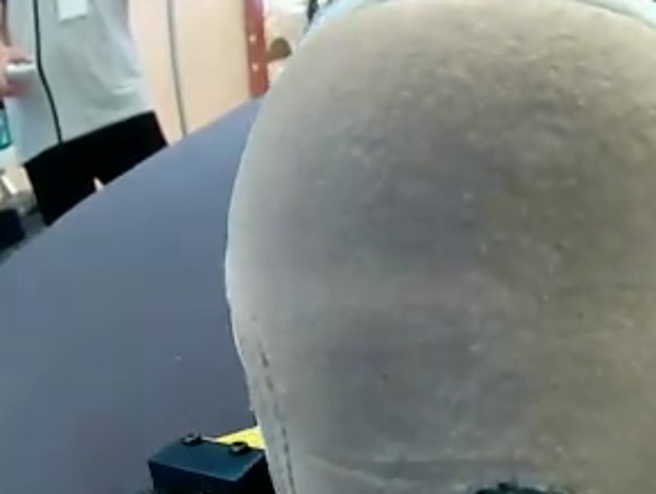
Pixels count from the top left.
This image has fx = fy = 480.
Estimate the distance between the camera and the shoe @ (492,188). (Unit: cm)

4.7 cm

Is the surface at (156,7) at less than 140 cm from the camera? Yes or no?

no

Determine whether the surface at (415,316) or the surface at (197,373) is closer to the camera.

the surface at (415,316)

Please tell me whether the surface at (213,298) or the surface at (607,377) is farther from the camera.

the surface at (213,298)

From where the camera is, is the surface at (287,3) the more distant one compared to the surface at (278,307)? Yes or no?

yes

need distance the shoe @ (492,188) to the surface at (278,307)
(Unit: cm)

3.1 cm

Determine the distance from the surface at (213,298) to the surface at (156,7). (Unit: cm)

346.5 cm

Q: distance between the surface at (415,316) and the surface at (607,377)? (Unit: cm)

2.3 cm

